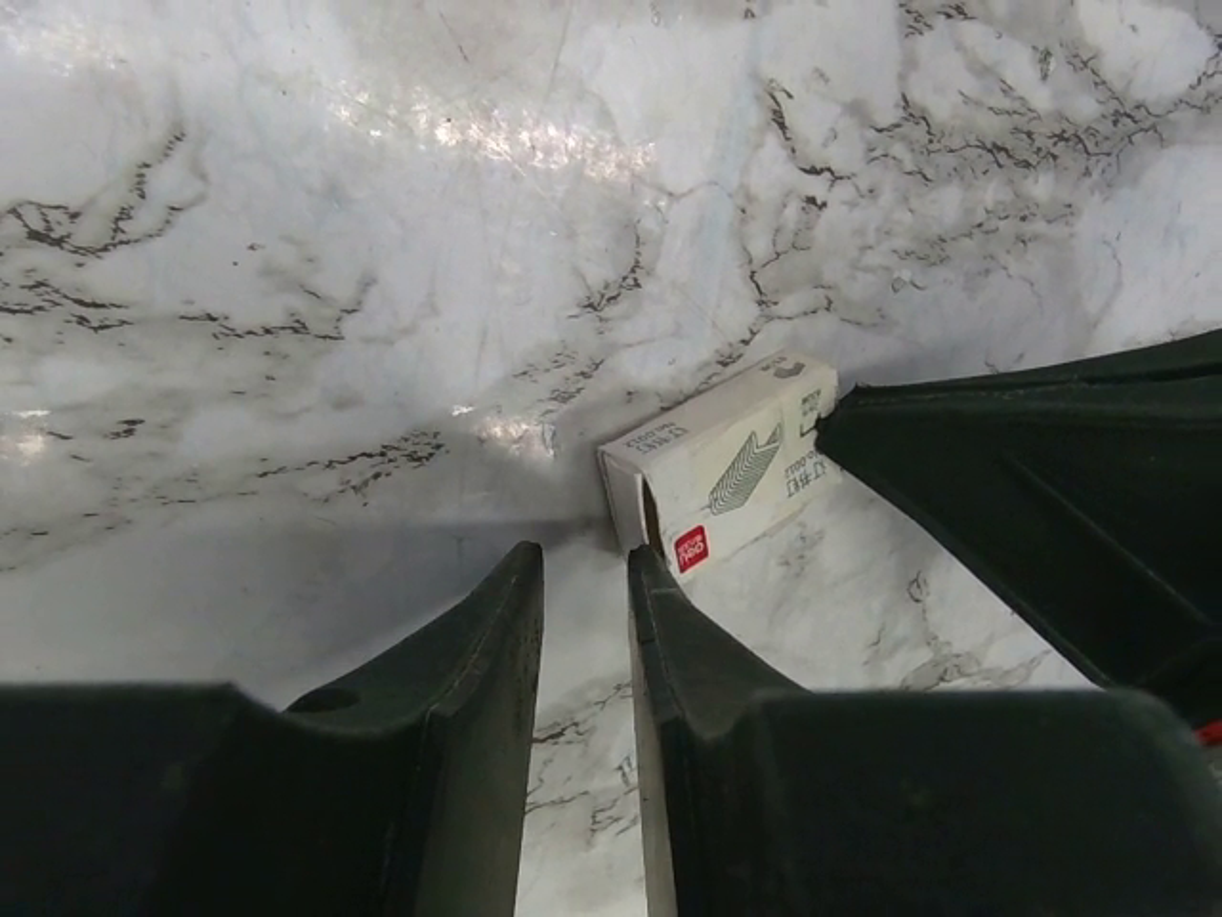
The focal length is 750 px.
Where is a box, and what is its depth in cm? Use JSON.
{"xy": [718, 469], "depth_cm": 15.3}
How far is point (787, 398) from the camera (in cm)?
15.9
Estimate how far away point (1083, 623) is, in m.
0.15
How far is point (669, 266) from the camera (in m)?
0.15
